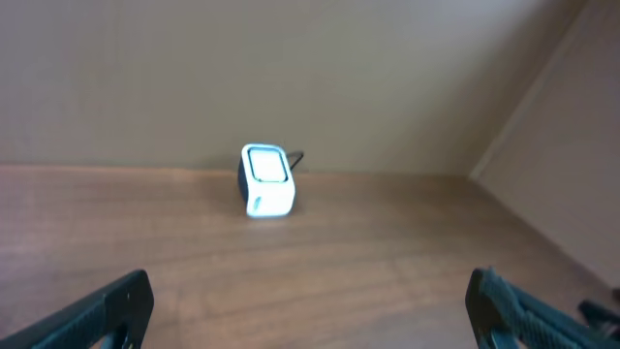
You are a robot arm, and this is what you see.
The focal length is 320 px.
Q: Which is closer to where the photo was taken from, the point at 241,330 or the scanner near 265,181?
A: The point at 241,330.
Q: Which one is closer to the lens, the point at 26,102 or the point at 305,130, in this image?
A: The point at 26,102.
Q: camera to the point at 334,127 distance pls
A: Approximately 73.9 cm.
Q: What is the depth value of the point at 33,86?
A: Approximately 47.1 cm.
Q: Next: the point at 546,97 or the point at 439,243, which is closer to the camera?
A: The point at 439,243.
Q: What is the direct line distance between the scanner near 265,181 and the point at 305,130?
A: Approximately 19.6 cm.
